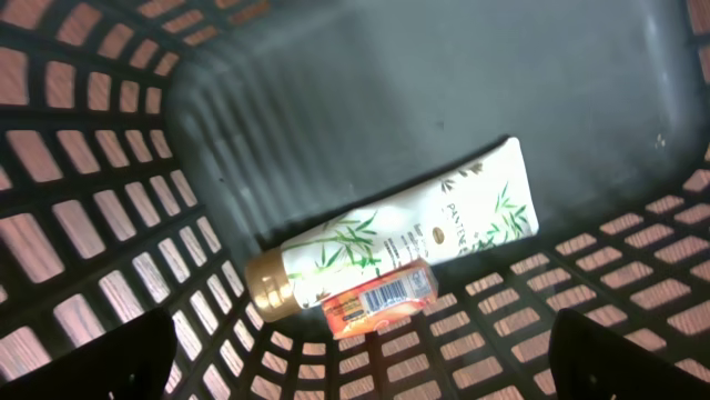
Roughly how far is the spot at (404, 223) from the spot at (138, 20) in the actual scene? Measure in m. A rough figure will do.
0.19 m

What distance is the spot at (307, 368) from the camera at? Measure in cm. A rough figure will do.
24 cm

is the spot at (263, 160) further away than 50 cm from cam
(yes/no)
no

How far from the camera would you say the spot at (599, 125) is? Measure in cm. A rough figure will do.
27 cm

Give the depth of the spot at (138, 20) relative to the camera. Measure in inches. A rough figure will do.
7 in

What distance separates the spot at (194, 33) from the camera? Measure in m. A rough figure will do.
0.22 m

